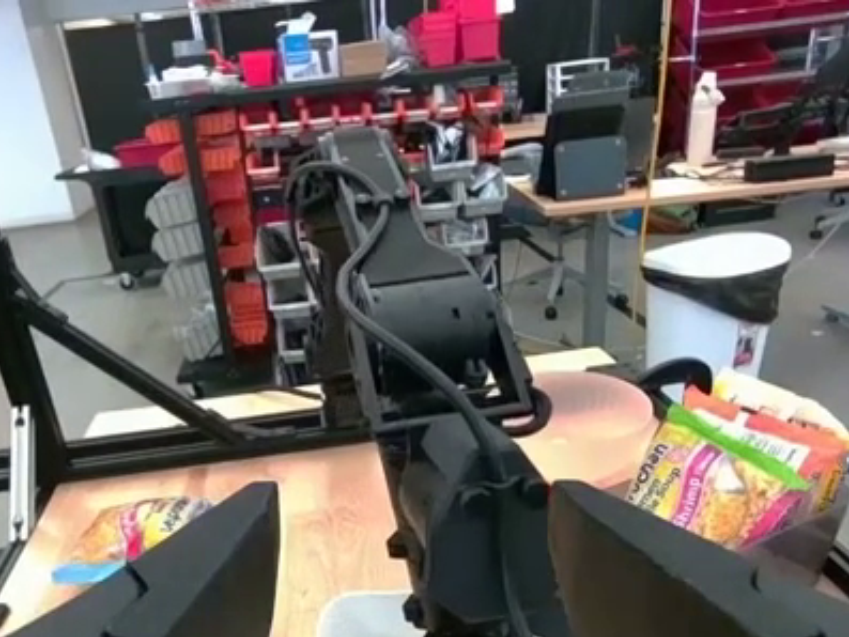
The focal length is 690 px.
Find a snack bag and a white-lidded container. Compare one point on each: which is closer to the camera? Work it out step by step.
Snack bag: at (135, 524), depth ≈ 64.5 cm
White-lidded container: at (719, 270), depth ≈ 207.6 cm
Comparison: 64.5 < 207.6
Closer to the camera: snack bag
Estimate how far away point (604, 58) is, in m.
4.70
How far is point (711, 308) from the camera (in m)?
2.12
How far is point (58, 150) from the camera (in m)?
5.21
